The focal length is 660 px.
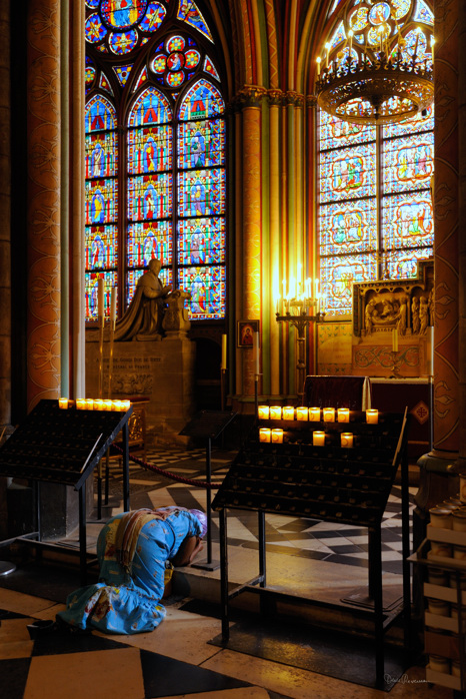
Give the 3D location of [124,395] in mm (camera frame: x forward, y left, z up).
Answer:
(12523, 2067, -886)

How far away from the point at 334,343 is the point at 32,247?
7.35 m

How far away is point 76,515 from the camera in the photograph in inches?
238

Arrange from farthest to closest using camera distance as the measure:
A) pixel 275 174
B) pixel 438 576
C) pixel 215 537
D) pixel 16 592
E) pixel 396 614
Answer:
pixel 275 174, pixel 215 537, pixel 16 592, pixel 396 614, pixel 438 576

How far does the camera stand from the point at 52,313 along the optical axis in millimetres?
6277

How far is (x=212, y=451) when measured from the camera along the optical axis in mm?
11219

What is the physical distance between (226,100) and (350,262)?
4.31m

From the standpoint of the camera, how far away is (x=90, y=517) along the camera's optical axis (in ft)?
20.6

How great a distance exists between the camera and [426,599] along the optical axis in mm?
3020

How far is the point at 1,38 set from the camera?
612 cm

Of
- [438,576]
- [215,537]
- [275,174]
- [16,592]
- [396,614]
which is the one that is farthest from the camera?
[275,174]

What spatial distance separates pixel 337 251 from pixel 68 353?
7564 millimetres

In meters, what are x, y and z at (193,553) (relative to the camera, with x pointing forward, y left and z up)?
(4.92, 0.30, -1.53)

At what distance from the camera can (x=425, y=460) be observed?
410cm

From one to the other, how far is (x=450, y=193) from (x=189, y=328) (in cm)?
899

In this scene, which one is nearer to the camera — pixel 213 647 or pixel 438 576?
pixel 438 576

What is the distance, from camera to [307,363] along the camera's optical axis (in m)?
12.6

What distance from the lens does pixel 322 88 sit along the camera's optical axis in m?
7.64

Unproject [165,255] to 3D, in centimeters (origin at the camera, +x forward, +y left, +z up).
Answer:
(1451, 149, 209)

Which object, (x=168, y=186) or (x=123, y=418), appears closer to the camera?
(x=123, y=418)

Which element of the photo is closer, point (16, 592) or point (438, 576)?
point (438, 576)

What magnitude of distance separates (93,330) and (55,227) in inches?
305

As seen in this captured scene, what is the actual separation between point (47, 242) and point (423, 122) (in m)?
8.37
